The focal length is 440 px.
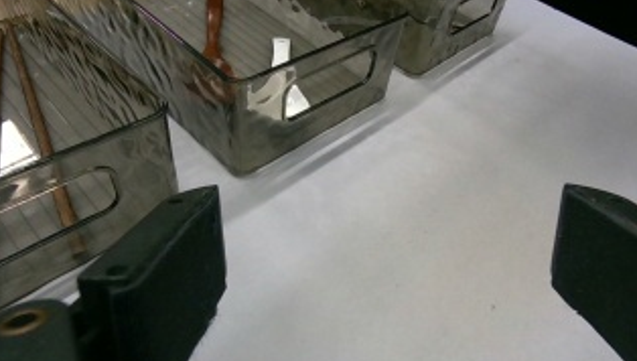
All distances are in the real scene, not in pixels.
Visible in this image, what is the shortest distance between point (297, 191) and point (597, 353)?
0.20m

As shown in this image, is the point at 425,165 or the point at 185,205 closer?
the point at 185,205

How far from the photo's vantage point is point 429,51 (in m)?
0.37

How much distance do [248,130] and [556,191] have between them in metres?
0.22

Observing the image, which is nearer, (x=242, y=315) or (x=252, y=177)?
(x=242, y=315)

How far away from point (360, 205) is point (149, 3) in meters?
0.29

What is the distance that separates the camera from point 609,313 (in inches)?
3.08

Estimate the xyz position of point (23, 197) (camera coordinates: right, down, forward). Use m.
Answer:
(-0.119, 0.007, 0.187)

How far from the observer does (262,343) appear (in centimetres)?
21.9

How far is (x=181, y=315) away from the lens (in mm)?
80

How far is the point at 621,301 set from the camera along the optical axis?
0.246ft

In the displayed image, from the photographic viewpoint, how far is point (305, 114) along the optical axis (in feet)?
0.96

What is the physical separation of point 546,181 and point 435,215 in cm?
10.2

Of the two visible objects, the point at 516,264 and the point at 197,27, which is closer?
the point at 516,264

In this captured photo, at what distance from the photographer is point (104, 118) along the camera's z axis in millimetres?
306

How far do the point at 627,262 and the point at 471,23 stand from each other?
0.37m

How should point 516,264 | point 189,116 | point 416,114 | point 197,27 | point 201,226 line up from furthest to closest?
point 197,27 → point 416,114 → point 189,116 → point 516,264 → point 201,226

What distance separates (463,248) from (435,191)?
47 mm

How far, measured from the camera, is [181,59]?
0.861 ft

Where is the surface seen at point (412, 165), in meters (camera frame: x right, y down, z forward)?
(0.068, -0.011, 0.313)

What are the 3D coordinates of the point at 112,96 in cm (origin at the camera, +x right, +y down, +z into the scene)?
(-12.0, -5.0, 26.8)

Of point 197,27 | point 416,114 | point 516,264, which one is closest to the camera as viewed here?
point 516,264

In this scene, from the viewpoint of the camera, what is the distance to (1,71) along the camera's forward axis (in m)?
0.33
